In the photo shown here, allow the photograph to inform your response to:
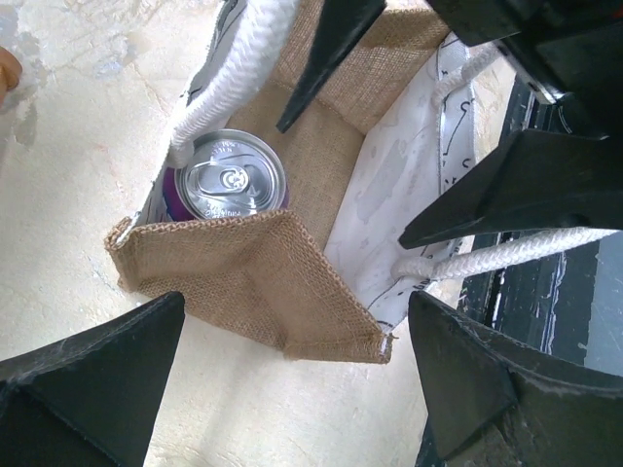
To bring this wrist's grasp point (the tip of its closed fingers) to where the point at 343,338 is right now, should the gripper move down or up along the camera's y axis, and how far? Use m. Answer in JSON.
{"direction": "down", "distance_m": 0.023}

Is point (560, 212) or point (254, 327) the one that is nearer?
point (560, 212)

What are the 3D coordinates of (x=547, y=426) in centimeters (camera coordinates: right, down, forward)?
(3.8, 3.1, 6.1)

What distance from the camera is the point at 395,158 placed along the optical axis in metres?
0.268

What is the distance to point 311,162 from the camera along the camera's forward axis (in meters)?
0.332

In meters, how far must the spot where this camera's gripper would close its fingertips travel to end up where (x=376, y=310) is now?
0.041

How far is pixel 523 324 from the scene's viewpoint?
36.3 centimetres

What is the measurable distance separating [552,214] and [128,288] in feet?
0.792

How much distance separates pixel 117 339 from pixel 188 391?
183 mm

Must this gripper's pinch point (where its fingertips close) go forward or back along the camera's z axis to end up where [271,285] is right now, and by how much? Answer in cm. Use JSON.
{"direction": "forward", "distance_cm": 6.3}

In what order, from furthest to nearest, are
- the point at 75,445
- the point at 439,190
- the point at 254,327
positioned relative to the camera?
the point at 254,327
the point at 439,190
the point at 75,445

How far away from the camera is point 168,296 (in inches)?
5.35

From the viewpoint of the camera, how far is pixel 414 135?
0.815 feet

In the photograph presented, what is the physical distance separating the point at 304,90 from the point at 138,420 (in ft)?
0.405

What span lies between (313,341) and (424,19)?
19.5 centimetres

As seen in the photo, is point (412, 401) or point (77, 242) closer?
point (77, 242)

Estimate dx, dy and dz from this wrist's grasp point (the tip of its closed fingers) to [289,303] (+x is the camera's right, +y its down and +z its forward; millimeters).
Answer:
(-6, 11, 56)

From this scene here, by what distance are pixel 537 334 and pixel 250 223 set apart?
340mm

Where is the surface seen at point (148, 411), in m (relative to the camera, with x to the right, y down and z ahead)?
(-0.052, 0.054, 0.116)

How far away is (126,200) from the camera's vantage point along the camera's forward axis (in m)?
0.276

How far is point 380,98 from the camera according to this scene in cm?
28.4

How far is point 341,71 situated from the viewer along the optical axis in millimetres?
252

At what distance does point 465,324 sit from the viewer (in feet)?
0.343

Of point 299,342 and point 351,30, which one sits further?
point 299,342

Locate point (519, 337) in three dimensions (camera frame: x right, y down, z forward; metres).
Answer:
(0.194, 0.096, 0.359)

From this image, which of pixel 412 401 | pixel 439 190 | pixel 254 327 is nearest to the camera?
pixel 439 190
